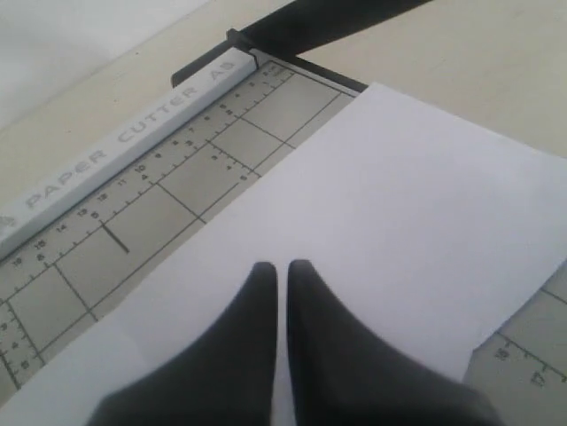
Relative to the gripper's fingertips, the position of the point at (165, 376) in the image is lower.
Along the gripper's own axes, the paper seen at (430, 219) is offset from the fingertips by 5 centimeters to the right, 1 centimeter up and 3 centimeters forward.
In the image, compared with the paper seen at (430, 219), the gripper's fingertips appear lower.
